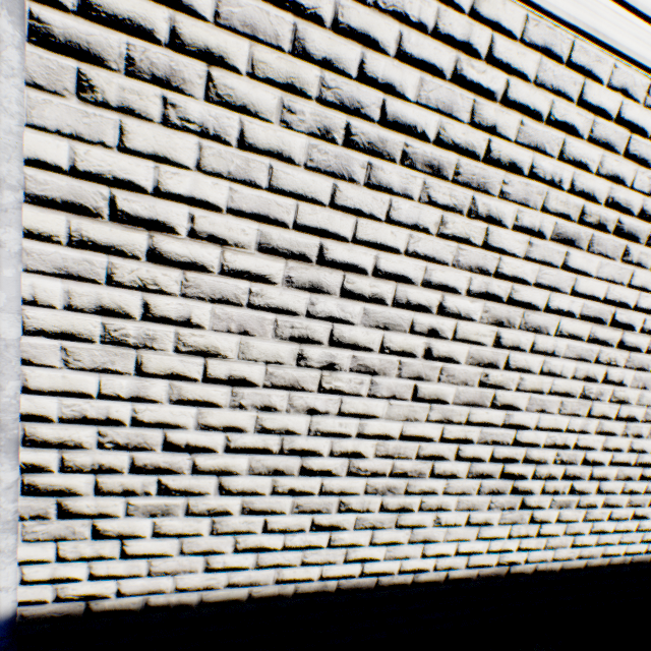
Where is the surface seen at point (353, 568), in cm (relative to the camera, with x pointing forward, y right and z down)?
(191, 16, 143)

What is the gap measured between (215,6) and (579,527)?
11.8 ft

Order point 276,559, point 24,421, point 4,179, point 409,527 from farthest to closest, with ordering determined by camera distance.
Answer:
point 409,527 > point 276,559 > point 24,421 > point 4,179

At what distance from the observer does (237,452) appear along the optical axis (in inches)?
60.1

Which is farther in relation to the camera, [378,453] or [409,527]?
[409,527]

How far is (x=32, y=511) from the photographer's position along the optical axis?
4.48 ft

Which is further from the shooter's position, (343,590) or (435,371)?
(343,590)

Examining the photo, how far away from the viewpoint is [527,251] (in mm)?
1625

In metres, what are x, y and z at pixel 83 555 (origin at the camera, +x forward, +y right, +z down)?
(1.48, -1.10, 1.05)

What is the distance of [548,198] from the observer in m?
1.57

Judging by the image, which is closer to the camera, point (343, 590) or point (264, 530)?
point (264, 530)

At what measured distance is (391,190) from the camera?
138 centimetres

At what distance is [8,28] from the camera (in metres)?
1.00

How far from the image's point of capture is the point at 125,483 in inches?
56.5

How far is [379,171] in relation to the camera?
134 cm

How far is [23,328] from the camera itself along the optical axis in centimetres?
118

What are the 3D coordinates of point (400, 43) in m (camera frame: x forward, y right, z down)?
(1.24, 0.28, -1.07)

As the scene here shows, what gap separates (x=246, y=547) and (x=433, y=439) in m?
1.14

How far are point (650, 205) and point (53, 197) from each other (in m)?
2.74

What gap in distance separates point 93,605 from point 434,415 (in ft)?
6.28

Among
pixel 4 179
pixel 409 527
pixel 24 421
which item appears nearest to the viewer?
pixel 4 179

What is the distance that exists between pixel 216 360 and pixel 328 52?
126cm

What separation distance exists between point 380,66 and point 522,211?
0.91m
